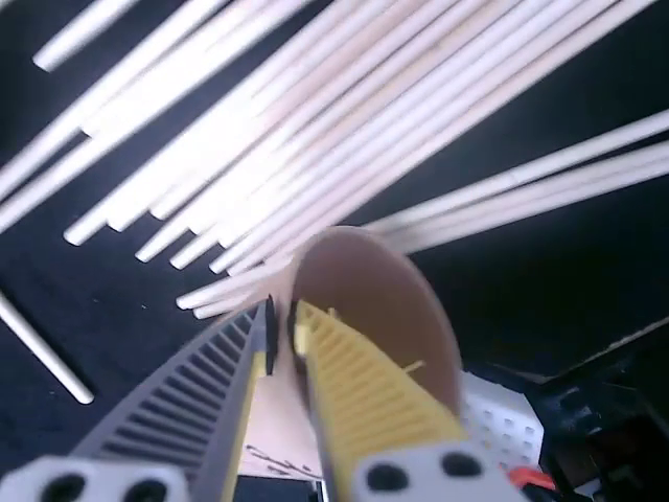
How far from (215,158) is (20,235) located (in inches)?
3.36

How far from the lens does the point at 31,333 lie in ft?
0.67

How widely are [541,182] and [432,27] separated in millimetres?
68

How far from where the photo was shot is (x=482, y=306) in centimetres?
19.7

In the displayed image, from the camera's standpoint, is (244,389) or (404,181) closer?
(244,389)

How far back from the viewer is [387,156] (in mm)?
171

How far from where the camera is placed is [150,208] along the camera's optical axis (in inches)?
7.11

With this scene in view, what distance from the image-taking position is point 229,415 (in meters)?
0.09

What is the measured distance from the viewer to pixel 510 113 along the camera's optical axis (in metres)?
0.17

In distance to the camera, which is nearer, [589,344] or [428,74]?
[428,74]

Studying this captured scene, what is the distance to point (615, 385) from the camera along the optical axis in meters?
0.21

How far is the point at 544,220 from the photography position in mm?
181

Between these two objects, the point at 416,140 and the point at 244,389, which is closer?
the point at 244,389

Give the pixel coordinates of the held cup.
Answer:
(383,297)

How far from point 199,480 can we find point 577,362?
0.19 metres

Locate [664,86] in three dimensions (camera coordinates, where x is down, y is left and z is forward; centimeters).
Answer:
(-5.4, -11.6, 16.1)

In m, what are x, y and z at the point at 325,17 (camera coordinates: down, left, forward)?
(-0.073, -0.001, 0.153)

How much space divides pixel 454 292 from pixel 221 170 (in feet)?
0.34
